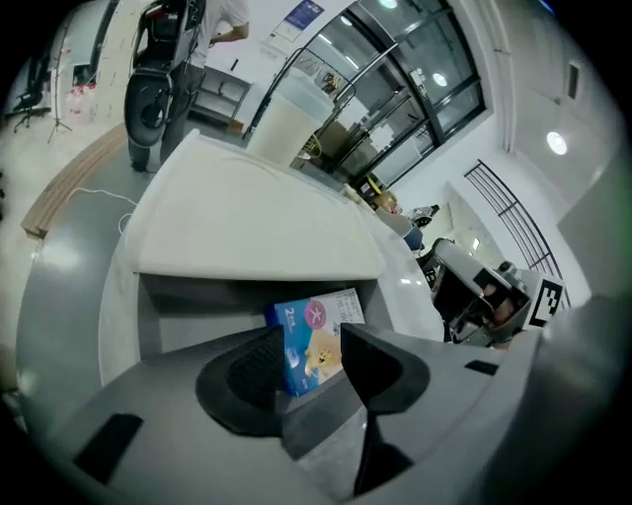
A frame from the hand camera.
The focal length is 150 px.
Q1. Please give distance of the point at column 358, row 138 from the point at column 430, row 146.
(A) 2.09 m (B) 7.39 m (C) 4.85 m (D) 3.19 m
A1. (A) 2.09 m

Q2. How much farther away does the point at column 329, row 175 sit than the point at column 323, row 136?
(A) 0.49 m (B) 0.75 m (C) 1.15 m
A2. (B) 0.75 m

Q3. How far is the point at column 430, row 146 from where the picture was taken?
(A) 2.68 m (B) 1.90 m (C) 0.95 m (D) 1.34 m
A3. (A) 2.68 m

Q4. Please report the distance between the lens and the point at column 320, row 177.
(A) 4.02 m (B) 2.72 m
A4. (B) 2.72 m

Q5. What distance separates the point at column 358, row 138 from the camera?
(A) 0.56 m (B) 1.18 m (C) 2.46 m (D) 5.16 m
A5. (C) 2.46 m

